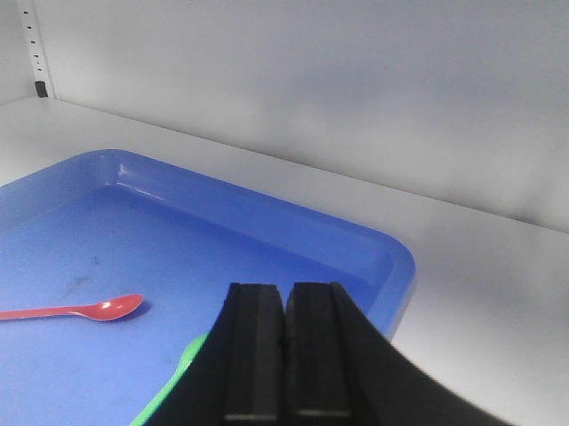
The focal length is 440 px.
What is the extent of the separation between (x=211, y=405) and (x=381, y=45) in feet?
1.294

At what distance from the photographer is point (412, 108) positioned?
1.380 ft

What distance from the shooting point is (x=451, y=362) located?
0.268m

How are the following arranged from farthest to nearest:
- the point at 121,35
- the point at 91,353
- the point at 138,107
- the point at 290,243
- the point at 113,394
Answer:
the point at 138,107, the point at 121,35, the point at 290,243, the point at 91,353, the point at 113,394

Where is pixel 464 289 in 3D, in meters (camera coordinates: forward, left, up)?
(0.326, -0.133, -0.067)

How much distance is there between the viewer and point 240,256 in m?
0.342

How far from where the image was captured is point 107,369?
0.820ft

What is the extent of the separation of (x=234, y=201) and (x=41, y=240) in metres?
0.155

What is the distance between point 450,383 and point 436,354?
21 mm

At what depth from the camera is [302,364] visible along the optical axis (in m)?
0.090

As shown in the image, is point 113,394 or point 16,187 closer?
point 113,394

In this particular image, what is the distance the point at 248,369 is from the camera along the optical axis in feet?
0.279

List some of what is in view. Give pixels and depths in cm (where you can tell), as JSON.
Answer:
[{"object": "tray", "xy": [266, 222], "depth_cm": 36.0}, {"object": "green spoon", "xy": [181, 373]}, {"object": "red spoon", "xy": [85, 310], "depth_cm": 28.4}]

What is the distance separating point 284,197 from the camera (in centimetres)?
42.9

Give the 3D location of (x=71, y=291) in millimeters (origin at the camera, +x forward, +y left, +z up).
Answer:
(303, 145, -63)

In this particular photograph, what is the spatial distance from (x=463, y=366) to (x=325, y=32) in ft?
1.044

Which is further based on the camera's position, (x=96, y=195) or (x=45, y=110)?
(x=45, y=110)

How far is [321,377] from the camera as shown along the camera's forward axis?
0.283 ft
